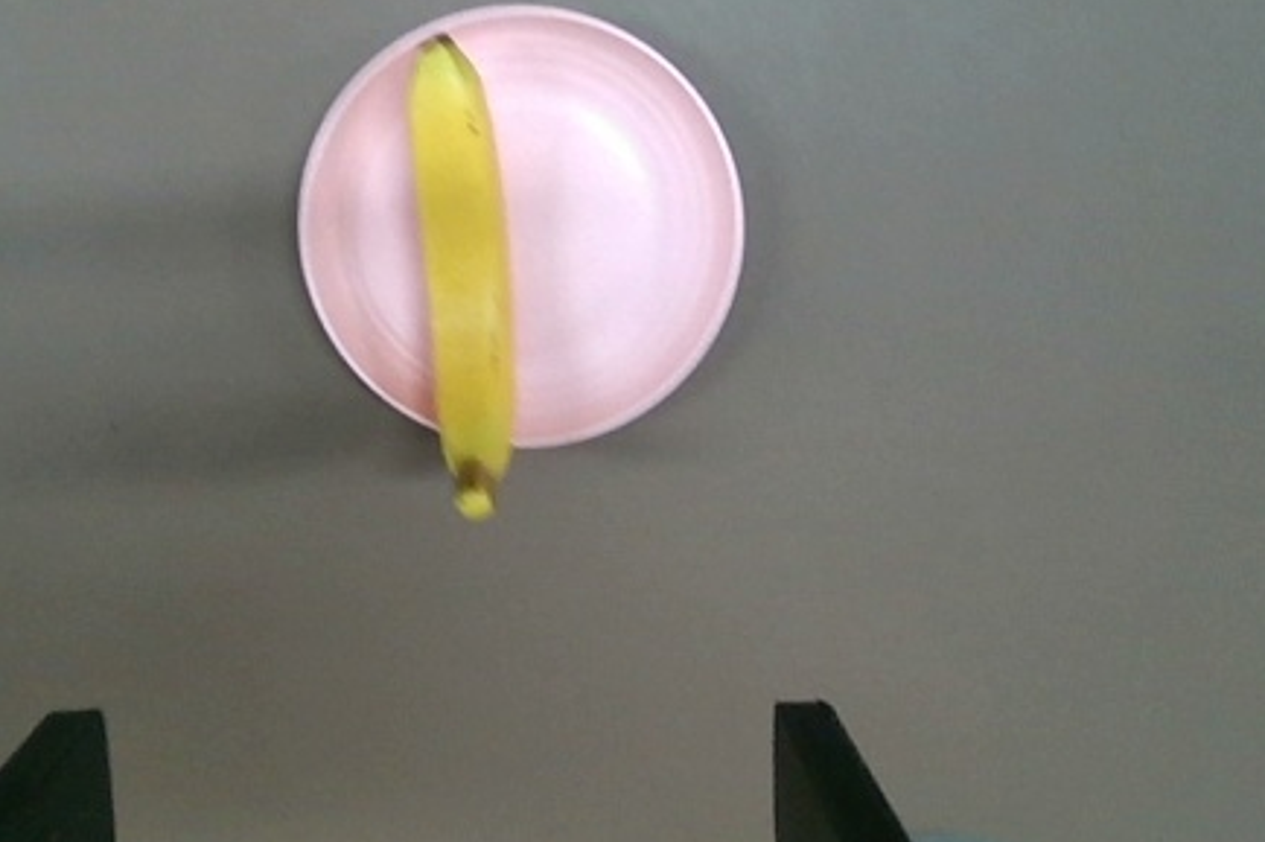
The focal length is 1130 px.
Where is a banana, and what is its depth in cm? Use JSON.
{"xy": [464, 286], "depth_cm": 47.7}
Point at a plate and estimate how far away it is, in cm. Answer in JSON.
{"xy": [610, 222], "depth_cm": 51.1}
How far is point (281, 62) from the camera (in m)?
0.509
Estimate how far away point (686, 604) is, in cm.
55.9
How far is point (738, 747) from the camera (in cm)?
57.5
